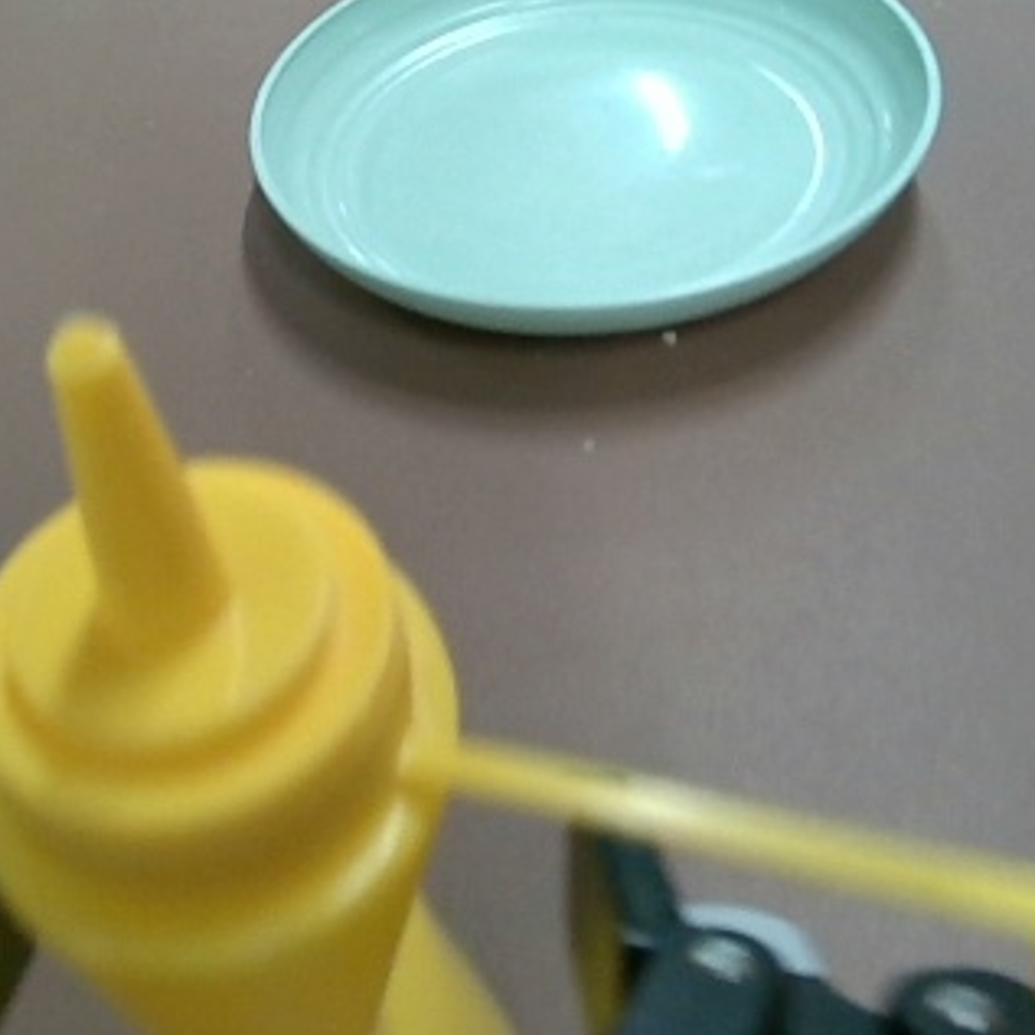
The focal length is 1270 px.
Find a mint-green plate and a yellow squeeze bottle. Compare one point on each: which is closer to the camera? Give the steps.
Mint-green plate: pixel (589, 128), depth ~ 38.8 cm
Yellow squeeze bottle: pixel (204, 677), depth ~ 9.7 cm
Compare the depths: 9.7 < 38.8
Closer to the camera: yellow squeeze bottle
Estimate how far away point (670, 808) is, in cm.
24.1
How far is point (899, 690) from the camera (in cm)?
24.9
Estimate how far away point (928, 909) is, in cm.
21.9
